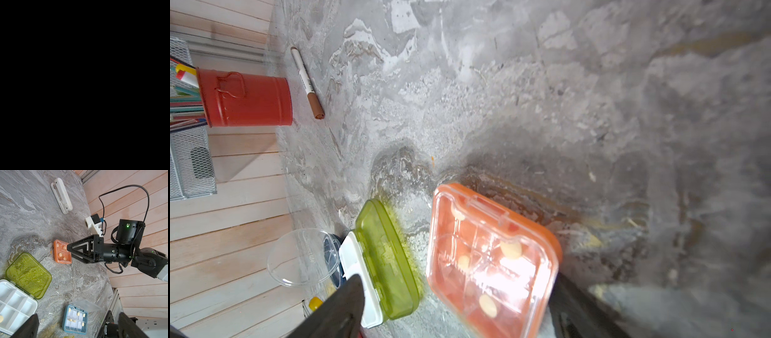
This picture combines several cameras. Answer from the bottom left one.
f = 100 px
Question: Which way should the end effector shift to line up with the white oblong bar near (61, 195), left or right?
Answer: Left, that's it.

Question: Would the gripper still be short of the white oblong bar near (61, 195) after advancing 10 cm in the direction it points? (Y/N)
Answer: Y

